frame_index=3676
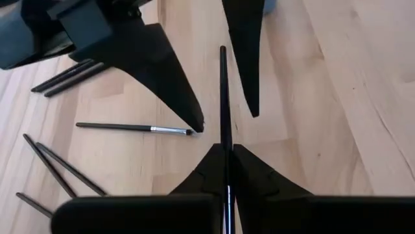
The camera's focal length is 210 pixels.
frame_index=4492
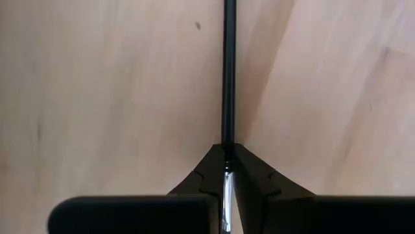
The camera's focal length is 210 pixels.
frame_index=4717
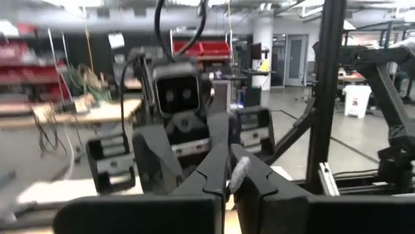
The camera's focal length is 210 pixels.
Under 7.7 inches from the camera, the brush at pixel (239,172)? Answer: Yes
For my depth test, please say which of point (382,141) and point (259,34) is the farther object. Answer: Point (259,34)
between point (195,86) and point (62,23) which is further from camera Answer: Point (62,23)
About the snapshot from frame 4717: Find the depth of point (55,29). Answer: 152.3 inches
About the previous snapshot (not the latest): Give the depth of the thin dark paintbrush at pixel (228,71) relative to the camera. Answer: 3.8 inches
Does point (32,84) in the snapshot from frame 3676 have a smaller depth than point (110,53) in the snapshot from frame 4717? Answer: Yes
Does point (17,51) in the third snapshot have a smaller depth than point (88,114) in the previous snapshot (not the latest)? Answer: No
